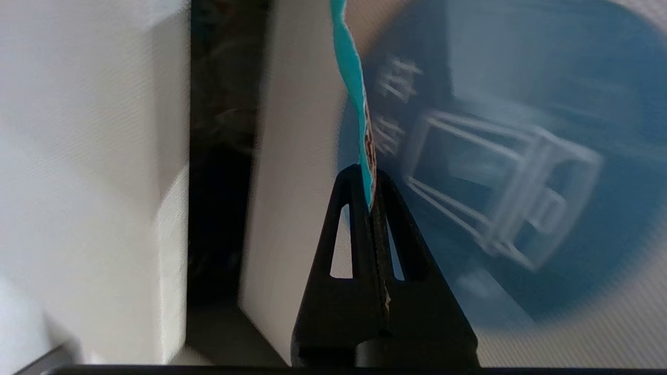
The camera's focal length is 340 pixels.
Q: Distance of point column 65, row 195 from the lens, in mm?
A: 193mm
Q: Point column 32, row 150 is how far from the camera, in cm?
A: 18.6cm
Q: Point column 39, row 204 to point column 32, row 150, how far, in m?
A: 0.045m
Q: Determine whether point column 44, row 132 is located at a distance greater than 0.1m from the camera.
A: yes
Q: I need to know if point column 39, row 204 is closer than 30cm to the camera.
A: yes
